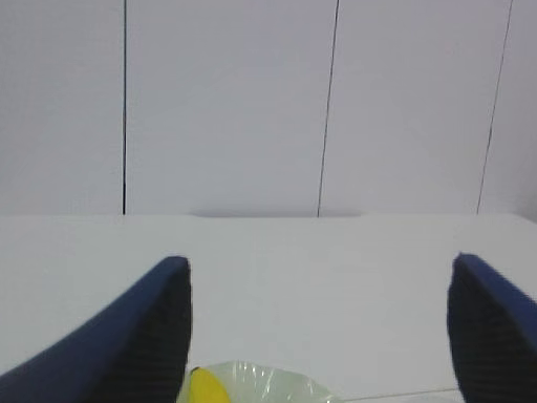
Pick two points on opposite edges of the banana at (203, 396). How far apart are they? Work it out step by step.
Real size ≈ 3.5 cm
Edge pixels: (188, 396), (229, 396)
Size in pixels = 229 - 188 = 41 px
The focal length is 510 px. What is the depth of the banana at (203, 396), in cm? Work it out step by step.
Distance from the camera = focal length * real size / size in pixels = 510 * 3.5 / 41 = 43.5 cm
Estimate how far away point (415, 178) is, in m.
1.171
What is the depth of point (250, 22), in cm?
98.9
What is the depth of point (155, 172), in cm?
102.1
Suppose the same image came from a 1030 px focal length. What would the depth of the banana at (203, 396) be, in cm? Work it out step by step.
Distance from the camera = focal length * real size / size in pixels = 1030 * 3.5 / 41 = 87.9 cm
